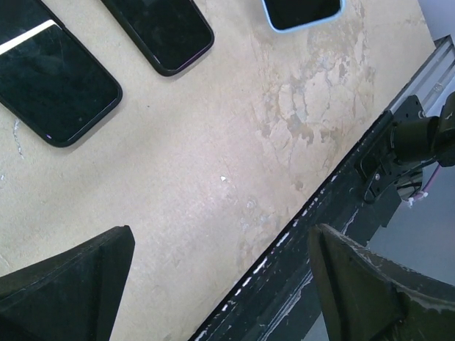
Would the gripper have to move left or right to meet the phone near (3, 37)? left
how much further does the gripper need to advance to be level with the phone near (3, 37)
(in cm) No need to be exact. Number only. 15
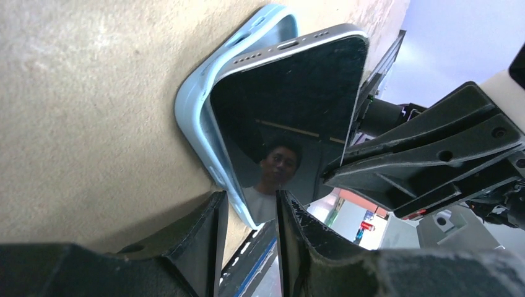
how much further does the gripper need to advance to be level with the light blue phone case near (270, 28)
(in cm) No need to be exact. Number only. 4
